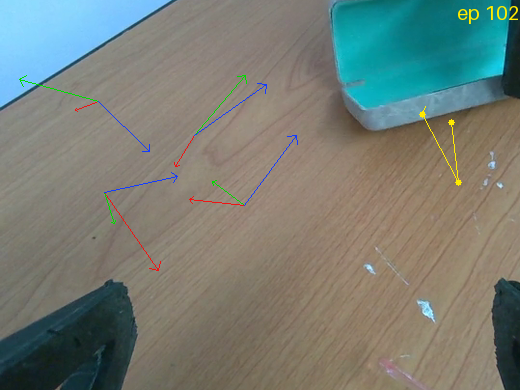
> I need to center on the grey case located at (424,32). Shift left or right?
Right.
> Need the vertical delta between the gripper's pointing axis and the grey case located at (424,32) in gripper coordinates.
4.5 cm up.
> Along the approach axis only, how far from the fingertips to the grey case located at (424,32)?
24.4 cm.
